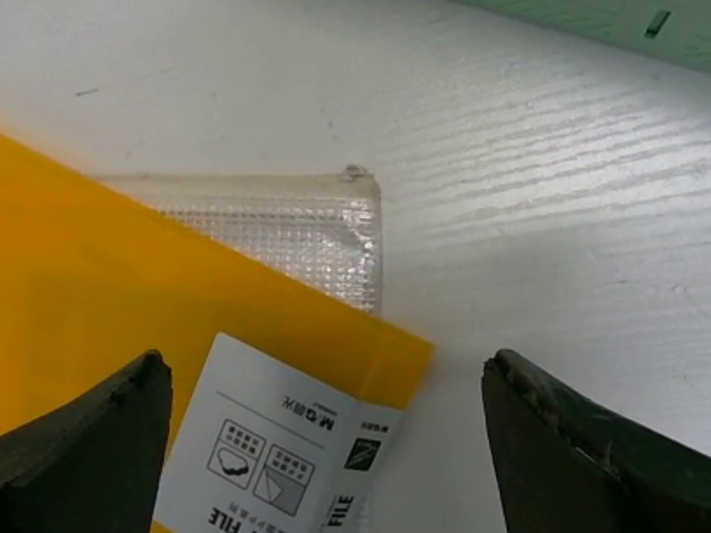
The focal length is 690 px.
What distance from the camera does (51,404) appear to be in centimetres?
25.3

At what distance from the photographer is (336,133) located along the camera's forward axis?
0.746 ft

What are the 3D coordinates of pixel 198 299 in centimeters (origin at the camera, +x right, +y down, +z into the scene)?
(-5.3, 1.1, 23.1)

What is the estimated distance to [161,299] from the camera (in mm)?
236

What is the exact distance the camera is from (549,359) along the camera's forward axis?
214 mm

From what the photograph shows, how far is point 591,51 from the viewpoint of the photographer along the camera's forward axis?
0.21 metres

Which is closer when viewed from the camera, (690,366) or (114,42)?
(690,366)

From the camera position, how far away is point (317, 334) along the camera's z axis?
0.21 meters

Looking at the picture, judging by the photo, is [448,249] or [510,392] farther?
[448,249]

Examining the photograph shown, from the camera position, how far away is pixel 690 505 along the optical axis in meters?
0.07

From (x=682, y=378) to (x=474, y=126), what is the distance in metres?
0.10

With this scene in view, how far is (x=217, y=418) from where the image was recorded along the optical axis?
0.22 meters

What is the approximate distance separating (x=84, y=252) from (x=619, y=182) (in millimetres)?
183

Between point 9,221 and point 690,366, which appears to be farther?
point 9,221

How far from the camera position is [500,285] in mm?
217

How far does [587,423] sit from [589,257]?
0.395ft

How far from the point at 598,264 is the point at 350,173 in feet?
0.27

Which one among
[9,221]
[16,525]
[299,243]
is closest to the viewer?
[16,525]

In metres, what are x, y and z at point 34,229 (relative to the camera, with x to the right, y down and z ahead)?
(-0.120, -0.014, 0.252)

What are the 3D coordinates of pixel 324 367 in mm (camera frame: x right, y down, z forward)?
(-10, 31, 213)

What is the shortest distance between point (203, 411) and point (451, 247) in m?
0.10

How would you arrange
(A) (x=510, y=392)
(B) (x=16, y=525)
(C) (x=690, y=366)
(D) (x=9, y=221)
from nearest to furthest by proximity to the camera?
(B) (x=16, y=525), (A) (x=510, y=392), (C) (x=690, y=366), (D) (x=9, y=221)

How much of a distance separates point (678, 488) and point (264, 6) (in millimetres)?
204
